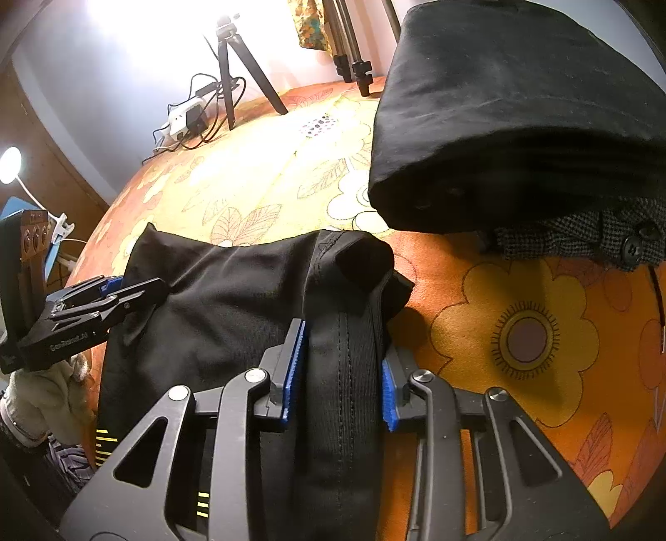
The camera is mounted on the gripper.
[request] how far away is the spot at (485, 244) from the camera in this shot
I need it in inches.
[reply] 5.3 in
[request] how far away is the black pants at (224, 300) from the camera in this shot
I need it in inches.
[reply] 5.8 in
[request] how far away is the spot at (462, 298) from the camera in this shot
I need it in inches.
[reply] 5.1 in
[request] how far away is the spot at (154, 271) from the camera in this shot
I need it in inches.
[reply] 6.9 in
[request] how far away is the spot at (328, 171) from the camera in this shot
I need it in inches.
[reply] 8.6 in
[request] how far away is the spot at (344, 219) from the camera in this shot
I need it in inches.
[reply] 7.2 in
